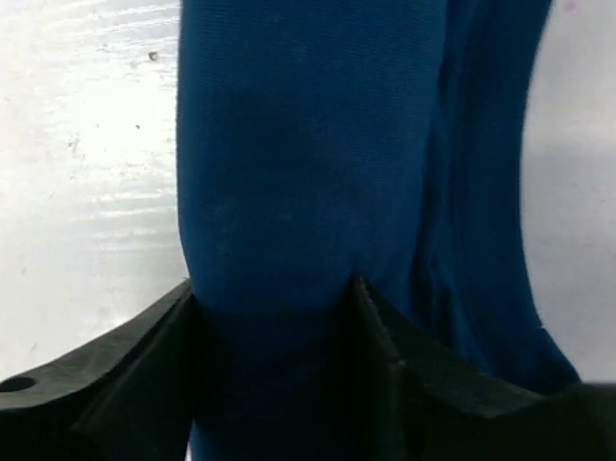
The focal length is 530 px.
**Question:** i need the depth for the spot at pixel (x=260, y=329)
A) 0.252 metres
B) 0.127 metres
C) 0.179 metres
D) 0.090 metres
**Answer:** B

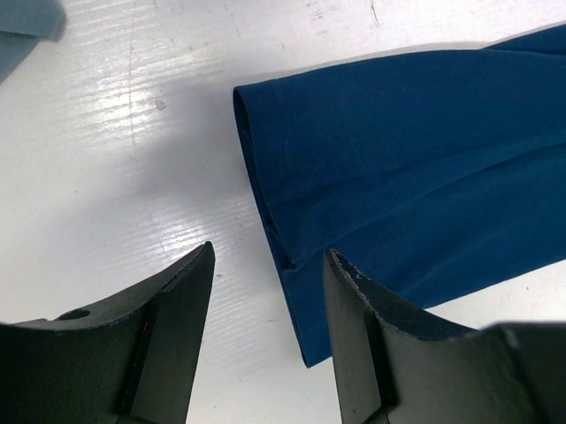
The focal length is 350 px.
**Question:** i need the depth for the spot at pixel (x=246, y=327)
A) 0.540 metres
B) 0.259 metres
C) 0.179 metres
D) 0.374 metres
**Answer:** B

